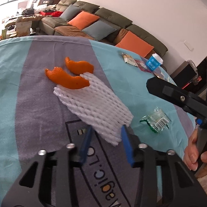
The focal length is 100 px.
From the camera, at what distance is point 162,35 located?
1.013 m

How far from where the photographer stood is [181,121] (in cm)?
27.4

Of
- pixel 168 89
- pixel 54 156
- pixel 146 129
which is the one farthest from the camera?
pixel 146 129

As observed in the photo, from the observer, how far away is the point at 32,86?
109mm

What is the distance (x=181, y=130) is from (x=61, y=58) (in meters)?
0.395

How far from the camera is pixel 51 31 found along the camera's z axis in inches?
42.63

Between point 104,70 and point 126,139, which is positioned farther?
point 104,70

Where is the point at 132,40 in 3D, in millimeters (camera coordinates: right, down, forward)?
(374, -827, 1058)

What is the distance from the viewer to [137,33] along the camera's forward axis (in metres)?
1.092

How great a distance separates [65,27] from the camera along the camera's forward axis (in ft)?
3.480

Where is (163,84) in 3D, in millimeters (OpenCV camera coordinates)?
(64, -20, 88)

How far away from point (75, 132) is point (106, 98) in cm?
6.7

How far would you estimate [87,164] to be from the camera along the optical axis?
9.4cm

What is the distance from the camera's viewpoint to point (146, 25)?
1.050 metres

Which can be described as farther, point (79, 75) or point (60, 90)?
point (79, 75)

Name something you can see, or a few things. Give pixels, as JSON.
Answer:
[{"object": "teal-and-grey striped cloth", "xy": [2, 95]}, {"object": "torn clear wrapper", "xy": [157, 120]}, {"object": "white foam fruit net", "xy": [95, 105]}]

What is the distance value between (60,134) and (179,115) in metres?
0.384

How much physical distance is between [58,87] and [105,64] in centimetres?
14.3
